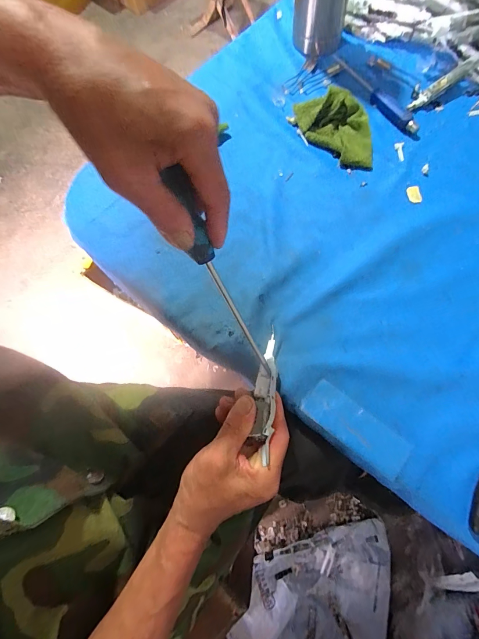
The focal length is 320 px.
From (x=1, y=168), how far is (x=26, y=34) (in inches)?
59.26

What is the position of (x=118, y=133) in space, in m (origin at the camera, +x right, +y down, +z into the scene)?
(-0.065, -0.102, 0.182)

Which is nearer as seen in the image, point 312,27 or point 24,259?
point 312,27

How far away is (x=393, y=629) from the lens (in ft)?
2.359

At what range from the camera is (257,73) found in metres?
0.508

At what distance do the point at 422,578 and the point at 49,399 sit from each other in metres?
0.863

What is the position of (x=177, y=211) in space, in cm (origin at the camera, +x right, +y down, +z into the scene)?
(-4.0, -7.2, 22.0)

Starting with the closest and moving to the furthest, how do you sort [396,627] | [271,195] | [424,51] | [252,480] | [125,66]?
[125,66], [252,480], [271,195], [424,51], [396,627]

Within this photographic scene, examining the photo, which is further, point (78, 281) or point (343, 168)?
point (78, 281)

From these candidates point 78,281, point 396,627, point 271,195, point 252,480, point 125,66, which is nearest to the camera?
point 125,66

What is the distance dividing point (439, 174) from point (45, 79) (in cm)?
45.7

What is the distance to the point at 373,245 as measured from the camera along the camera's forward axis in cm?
39.1

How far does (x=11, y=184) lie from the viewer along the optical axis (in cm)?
127.2

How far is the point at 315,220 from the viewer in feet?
1.361

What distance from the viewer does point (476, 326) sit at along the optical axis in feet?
1.139

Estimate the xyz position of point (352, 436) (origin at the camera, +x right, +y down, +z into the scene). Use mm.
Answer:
(117, 119, 324)

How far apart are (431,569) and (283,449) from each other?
697mm

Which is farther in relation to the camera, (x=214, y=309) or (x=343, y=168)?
(x=343, y=168)

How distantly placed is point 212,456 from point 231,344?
12.0cm

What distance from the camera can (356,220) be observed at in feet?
1.344

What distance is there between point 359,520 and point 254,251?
797 millimetres

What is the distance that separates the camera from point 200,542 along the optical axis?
29.3 cm

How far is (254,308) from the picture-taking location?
370 mm
